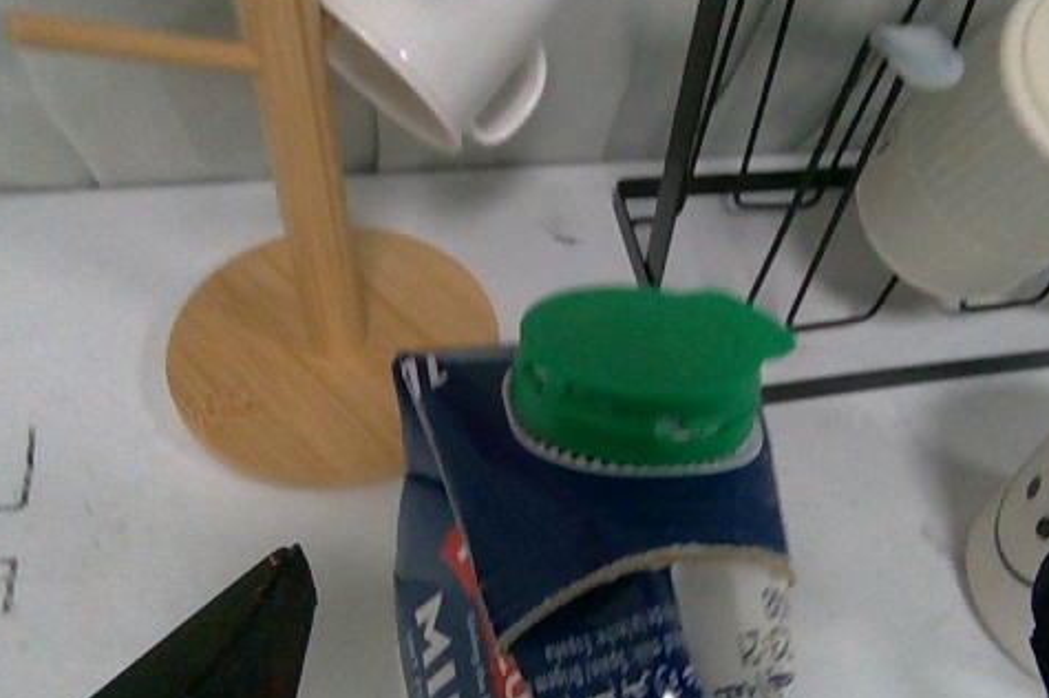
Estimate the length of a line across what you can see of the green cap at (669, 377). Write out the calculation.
Physical size ≈ 2.9 cm
Edges: (513, 369), (758, 383)
Apparent size = √((758 − 513)² + (383 − 369)²) = 245 px
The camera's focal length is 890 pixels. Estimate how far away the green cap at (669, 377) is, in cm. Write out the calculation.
Depth = focal length × physical size / apparent size = 890 × 2.9 / 245 = 10.5 cm
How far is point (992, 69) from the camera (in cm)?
24.9
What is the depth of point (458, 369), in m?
0.121
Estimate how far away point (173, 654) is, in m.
0.079
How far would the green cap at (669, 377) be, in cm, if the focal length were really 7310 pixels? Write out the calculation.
Depth = focal length × physical size / apparent size = 7310 × 2.9 / 245 = 86.5 cm
